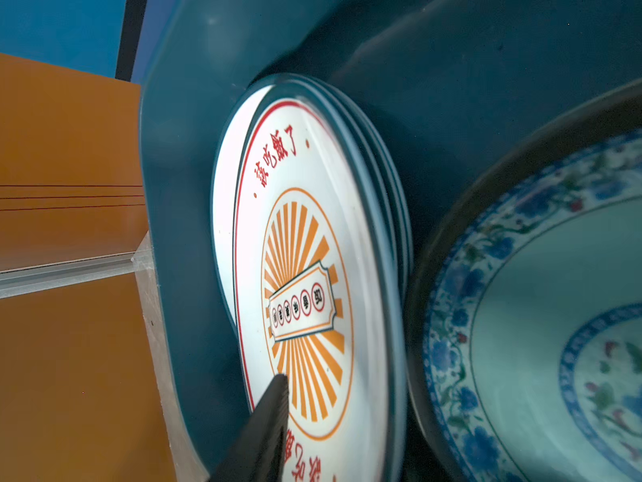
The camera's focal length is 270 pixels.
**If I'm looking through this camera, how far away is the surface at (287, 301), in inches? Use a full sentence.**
From the viewpoint of this photo, the surface at (287, 301) is 5.9 inches away.

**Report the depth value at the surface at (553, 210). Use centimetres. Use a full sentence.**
The distance between the lens and the surface at (553, 210) is 7.9 centimetres.

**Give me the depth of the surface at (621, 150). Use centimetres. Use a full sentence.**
From where the picture was taken, the surface at (621, 150) is about 6.6 centimetres away.

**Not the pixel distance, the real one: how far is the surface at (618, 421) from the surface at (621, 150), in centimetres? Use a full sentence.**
As the crow flies, the surface at (618, 421) to the surface at (621, 150) is 7.4 centimetres.

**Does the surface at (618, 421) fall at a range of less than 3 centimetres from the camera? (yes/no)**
No.

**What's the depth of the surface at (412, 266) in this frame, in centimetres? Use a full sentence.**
The surface at (412, 266) is at a depth of 10.7 centimetres.

